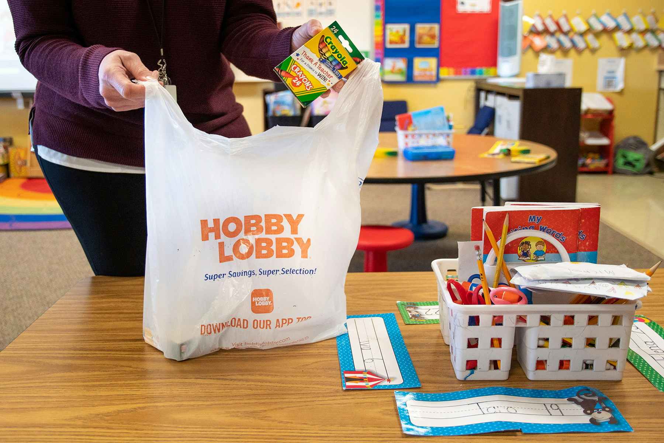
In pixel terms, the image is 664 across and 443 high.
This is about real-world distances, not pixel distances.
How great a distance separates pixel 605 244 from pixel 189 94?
2780mm

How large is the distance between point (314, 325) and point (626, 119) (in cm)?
532

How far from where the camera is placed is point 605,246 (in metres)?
3.24

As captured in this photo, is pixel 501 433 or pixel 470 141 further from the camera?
pixel 470 141

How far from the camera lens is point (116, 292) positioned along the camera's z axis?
1.03 metres

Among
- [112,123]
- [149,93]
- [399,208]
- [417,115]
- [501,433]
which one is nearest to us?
[501,433]

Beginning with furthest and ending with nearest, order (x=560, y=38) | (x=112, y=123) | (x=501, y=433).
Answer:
(x=560, y=38), (x=112, y=123), (x=501, y=433)

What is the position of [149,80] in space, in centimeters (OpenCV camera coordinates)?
(-24, -19, 80)

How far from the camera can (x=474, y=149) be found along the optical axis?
2.69m

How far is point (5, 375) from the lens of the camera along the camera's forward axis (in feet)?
2.49

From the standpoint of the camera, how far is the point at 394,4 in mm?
5102

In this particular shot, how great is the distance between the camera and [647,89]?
531cm

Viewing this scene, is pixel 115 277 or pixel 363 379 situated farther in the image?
pixel 115 277

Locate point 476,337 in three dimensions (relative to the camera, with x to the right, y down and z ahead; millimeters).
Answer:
(170, 136, 714)

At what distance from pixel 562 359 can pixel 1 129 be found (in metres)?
5.25

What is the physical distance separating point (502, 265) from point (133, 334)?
524 mm

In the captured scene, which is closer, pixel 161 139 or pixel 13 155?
pixel 161 139

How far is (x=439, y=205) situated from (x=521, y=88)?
0.95m

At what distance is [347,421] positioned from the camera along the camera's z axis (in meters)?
0.65

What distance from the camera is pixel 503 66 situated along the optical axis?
5051 mm

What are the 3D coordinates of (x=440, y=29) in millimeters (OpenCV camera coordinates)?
(924, -1629, 5160)

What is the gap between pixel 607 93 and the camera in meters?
5.31

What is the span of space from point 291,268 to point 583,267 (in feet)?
1.19
